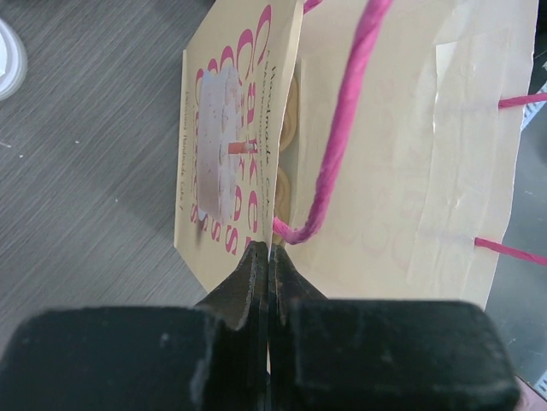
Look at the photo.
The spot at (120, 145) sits 37cm from the camera.
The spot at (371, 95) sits 28cm from the camera.
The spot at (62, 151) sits 35cm from the camera.
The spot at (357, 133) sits 29cm from the camera.
